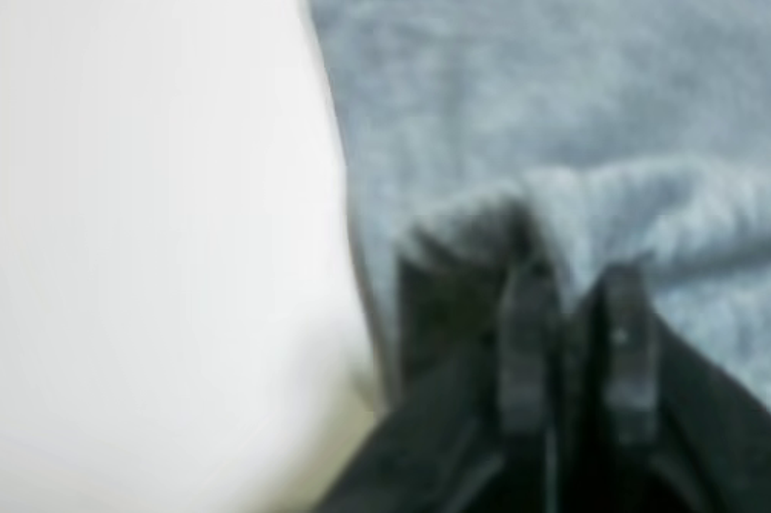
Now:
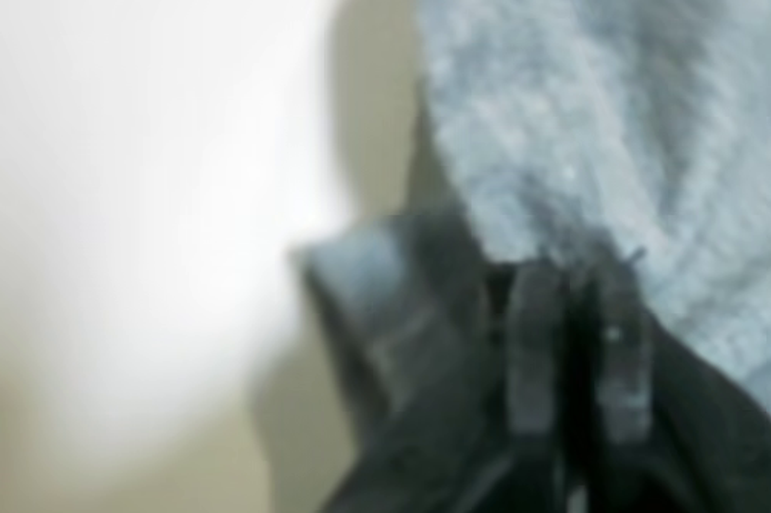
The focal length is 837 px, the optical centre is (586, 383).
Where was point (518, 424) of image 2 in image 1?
on the gripper
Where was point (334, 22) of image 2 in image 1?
out of view
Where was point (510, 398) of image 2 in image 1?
on the gripper
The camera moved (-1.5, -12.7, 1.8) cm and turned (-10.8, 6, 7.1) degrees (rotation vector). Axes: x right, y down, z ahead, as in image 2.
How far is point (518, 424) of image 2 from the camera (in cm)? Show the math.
In image 1: it moves with the camera, so can't triangulate
Estimated depth ≈ 9.0 cm
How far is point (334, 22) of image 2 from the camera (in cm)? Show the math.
In image 1: out of view, so can't triangulate
Estimated depth ≈ 16.3 cm
